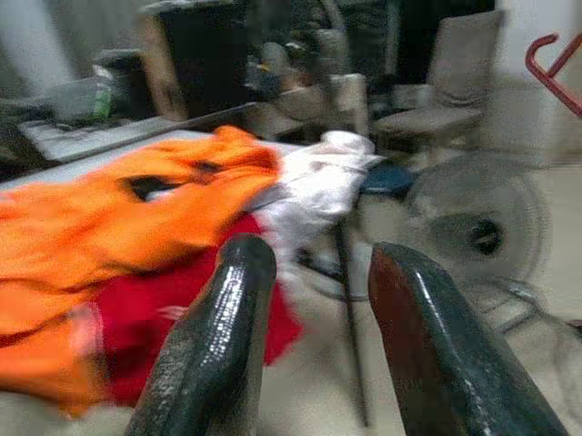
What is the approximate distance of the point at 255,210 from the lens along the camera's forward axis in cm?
41.7

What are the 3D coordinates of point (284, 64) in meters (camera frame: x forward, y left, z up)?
(1.097, 0.026, 0.450)

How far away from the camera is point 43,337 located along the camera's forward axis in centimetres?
27.0

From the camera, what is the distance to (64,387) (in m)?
0.268

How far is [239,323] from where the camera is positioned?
0.064m

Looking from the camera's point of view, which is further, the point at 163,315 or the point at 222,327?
the point at 163,315

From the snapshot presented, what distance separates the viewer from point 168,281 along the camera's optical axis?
0.326 meters

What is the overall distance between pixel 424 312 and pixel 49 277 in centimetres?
31.9

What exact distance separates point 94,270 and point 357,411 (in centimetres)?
83.2

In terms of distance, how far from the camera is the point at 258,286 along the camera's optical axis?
7.3 cm

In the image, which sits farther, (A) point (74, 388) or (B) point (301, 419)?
(B) point (301, 419)

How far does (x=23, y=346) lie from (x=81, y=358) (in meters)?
0.039

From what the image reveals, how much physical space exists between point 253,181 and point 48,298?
226 mm

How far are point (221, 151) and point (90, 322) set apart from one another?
11.36 inches

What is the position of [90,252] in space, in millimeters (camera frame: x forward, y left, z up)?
(314, 172, -30)

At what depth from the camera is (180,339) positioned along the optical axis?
0.198ft

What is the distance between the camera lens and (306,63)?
1.126 meters

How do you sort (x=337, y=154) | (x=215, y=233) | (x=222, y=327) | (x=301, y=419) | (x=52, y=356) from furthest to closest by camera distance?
(x=301, y=419)
(x=337, y=154)
(x=215, y=233)
(x=52, y=356)
(x=222, y=327)

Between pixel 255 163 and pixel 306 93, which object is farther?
pixel 306 93

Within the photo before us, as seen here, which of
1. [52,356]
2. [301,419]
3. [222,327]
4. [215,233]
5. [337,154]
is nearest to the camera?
[222,327]

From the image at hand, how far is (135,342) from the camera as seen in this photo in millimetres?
288

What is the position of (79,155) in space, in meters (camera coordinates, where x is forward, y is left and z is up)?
(1.006, 0.581, 0.166)

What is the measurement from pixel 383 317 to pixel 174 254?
0.274 m
